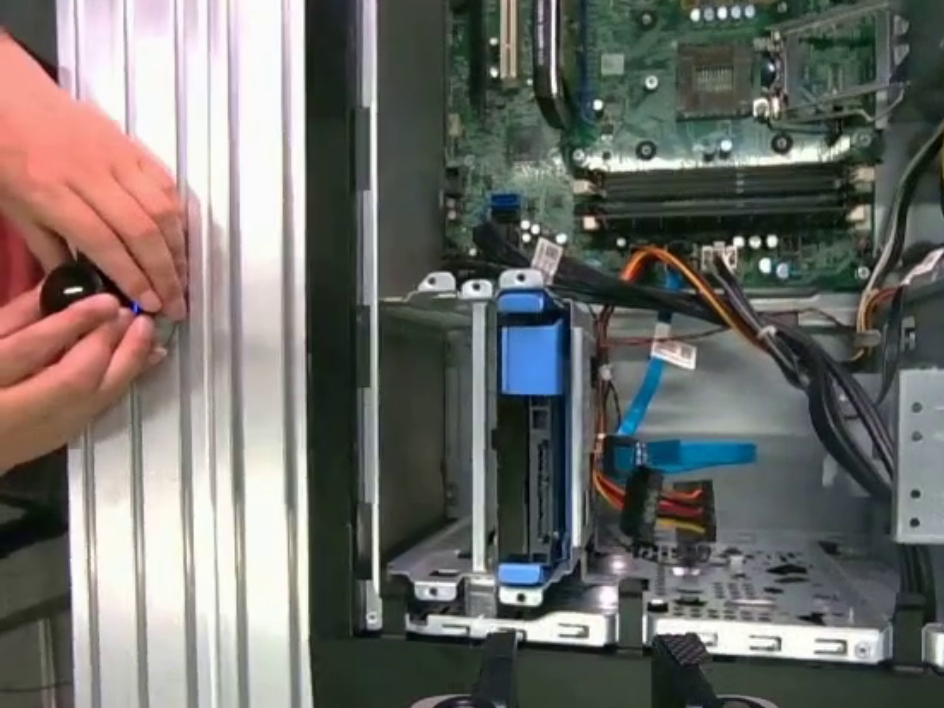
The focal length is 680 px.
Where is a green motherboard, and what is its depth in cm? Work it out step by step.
Location: (679, 150)
Endpoints: (448, 138), (878, 138)
Apparent size = 878 - 448 = 430 px
True size: about 24.6 cm
Distance from the camera = focal length * true size / apparent size = 680 * 24.6 / 430 = 38.9 cm
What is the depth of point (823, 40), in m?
0.373
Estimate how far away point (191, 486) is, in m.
0.474
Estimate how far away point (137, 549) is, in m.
0.482
